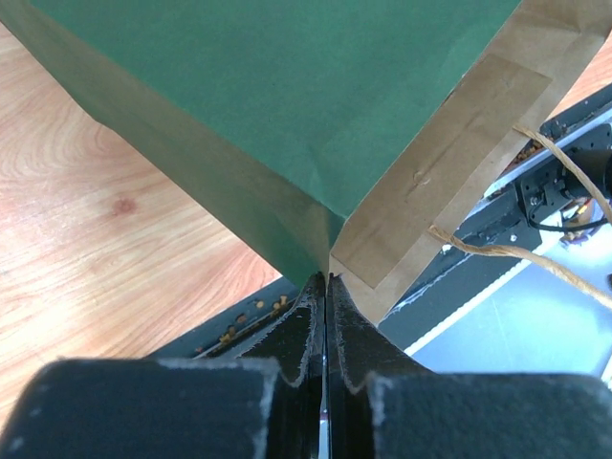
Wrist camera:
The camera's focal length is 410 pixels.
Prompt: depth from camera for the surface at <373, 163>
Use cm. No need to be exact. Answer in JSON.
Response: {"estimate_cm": 10}

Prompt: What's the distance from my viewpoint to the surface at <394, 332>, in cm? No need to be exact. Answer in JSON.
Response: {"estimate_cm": 45}

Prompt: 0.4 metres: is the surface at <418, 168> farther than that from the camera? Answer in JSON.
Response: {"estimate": false}

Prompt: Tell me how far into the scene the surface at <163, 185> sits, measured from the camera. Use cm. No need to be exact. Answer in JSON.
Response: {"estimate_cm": 33}

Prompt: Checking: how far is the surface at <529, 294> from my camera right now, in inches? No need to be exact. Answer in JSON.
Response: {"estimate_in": 21}

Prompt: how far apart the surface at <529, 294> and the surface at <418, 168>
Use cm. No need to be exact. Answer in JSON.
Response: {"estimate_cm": 42}

